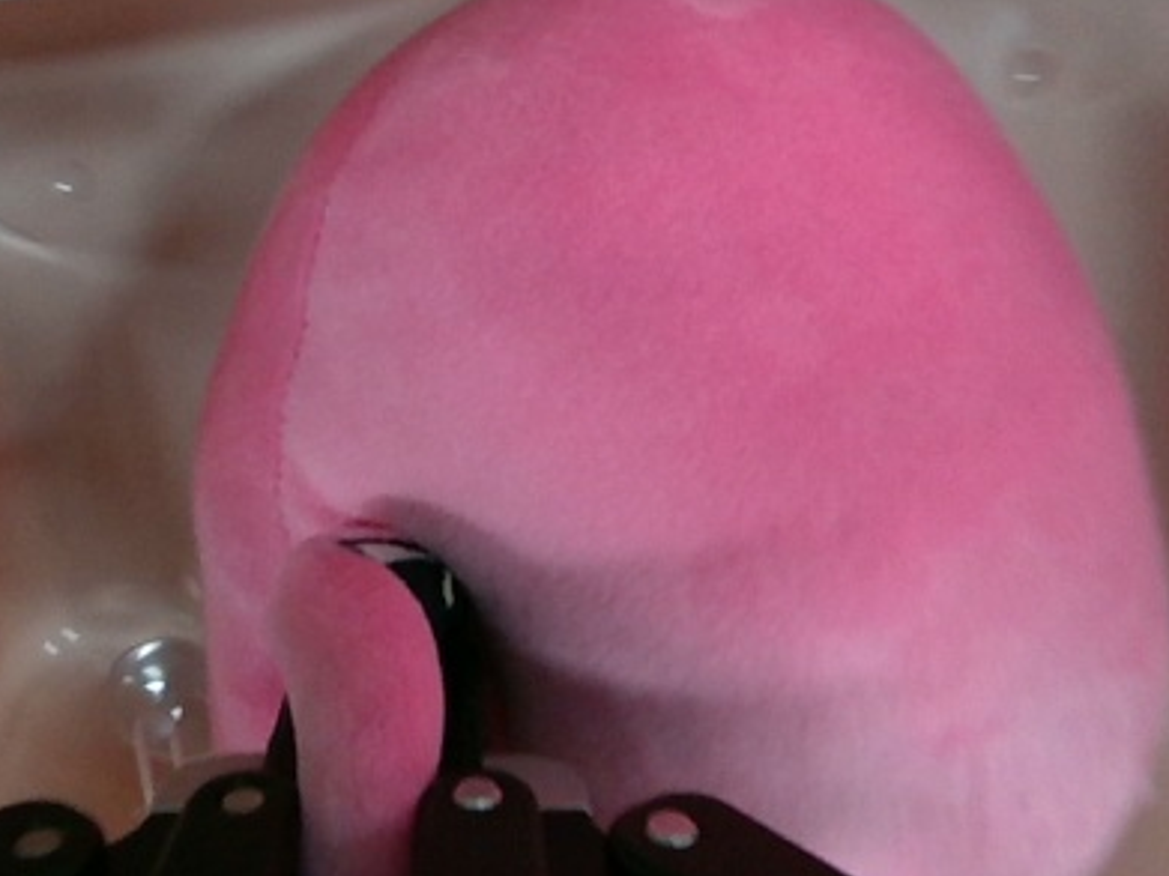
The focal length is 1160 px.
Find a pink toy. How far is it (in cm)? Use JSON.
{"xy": [668, 300], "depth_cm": 14.9}
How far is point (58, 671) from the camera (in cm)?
29.5
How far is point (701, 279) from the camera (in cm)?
14.9
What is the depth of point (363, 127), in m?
0.175
